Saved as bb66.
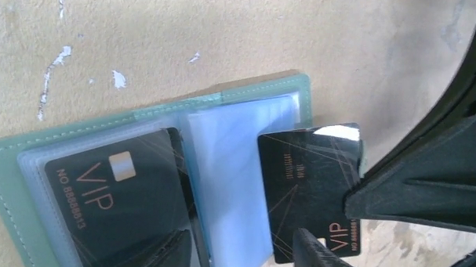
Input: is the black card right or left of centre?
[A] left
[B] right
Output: B
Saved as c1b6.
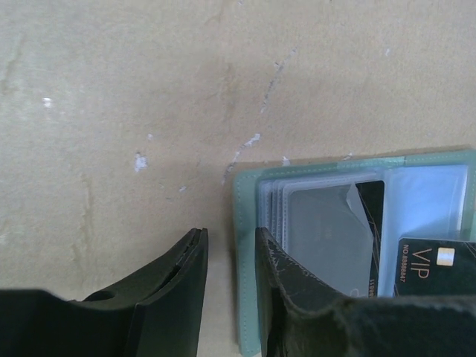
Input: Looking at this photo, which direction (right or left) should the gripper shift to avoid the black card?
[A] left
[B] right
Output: A
